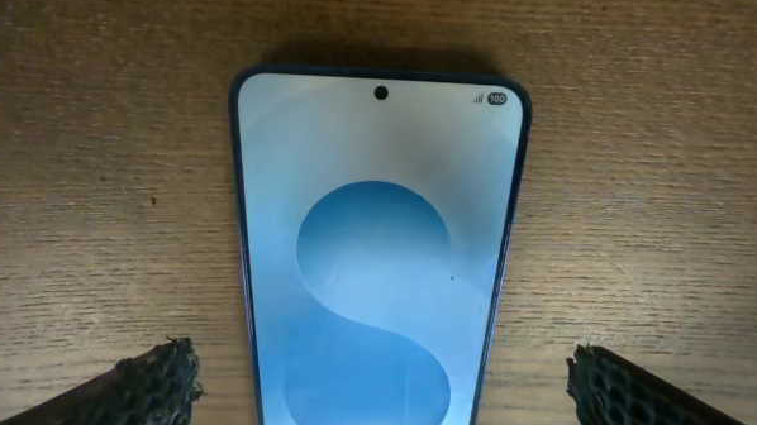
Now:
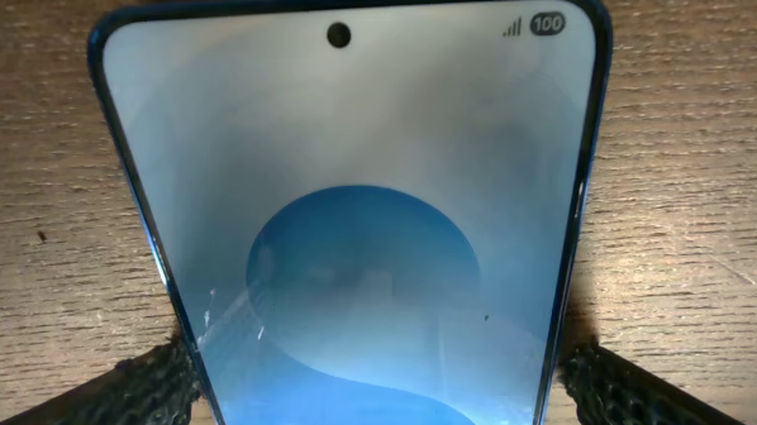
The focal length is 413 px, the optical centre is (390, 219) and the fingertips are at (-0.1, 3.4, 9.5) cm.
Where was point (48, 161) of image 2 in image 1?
[173, 149]
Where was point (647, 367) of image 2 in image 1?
[561, 333]
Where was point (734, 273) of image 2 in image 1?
[614, 265]
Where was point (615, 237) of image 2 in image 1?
[539, 233]
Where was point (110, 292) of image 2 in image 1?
[190, 247]
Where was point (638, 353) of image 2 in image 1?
[555, 321]
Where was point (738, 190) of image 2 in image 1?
[612, 208]
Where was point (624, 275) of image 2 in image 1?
[545, 261]
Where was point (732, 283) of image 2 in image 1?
[613, 272]
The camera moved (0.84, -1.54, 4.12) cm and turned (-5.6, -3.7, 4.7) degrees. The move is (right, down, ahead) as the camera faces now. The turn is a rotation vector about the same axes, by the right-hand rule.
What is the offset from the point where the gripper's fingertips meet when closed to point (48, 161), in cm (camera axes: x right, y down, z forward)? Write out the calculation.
Match in image 1: (173, 149)
Lens distortion: small
Corrected for the turn = (173, 149) rotated by (5.6, 3.7, -4.7) degrees = (196, 127)
Parallax in x = 196 - 48 = 148 px
Pixels from centre = 196 - 390 = -194 px
Depth = (focal length * move right - pixels from centre * move ahead) / parallax = (413 * 0.84 - (-194) * 4.12) / 148 = (346.92 - (-799.28)) / 148 = 1146.2 / 148 = 7.7 cm
Right of the camera = (x - centre x) * depth / focal length = (48 - 390) * 7.7 / 413 = -6.4 cm
Down from the camera = (y - centre y) * depth / focal length = (161 - 219) * 7.7 / 413 = -1.1 cm
From the fingertips = (right, down, depth) - fingertips = (-6.4, -1.1, 7.7) - (-0.1, 3.4, 9.5) = (-6.3, -4.5, -1.8) cm
Is that point where the fingertips would close? no
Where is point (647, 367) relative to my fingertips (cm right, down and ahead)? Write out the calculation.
Match in image 1: (561, 333)
Lens distortion: small
Corrected for the turn = (561, 333) rotated by (5.6, 3.7, -4.7) degrees = (597, 278)
Parallax in y = 278 - 367 = -89 px
Pixels from centre = 278 - 219 = 59 px
Depth = (focal length * move down - pixels from centre * move ahead) / parallax = (413 * (-1.54) - 59 * 4.12) / (-89) = (-636.02 - 243.08) / (-89) = -879.1 / (-89) = 9.9 cm
Right of the camera = (x - centre x) * depth / focal length = (647 - 390) * 9.9 / 413 = 6.2 cm
Down from the camera = (y - centre y) * depth / focal length = (367 - 219) * 9.9 / 413 = 3.5 cm
From the fingertips = (right, down, depth) - fingertips = (6.2, 3.5, 9.9) - (-0.1, 3.4, 9.5) = (6.3, 0.1, 0.4) cm
Is that point where the fingertips would close? no
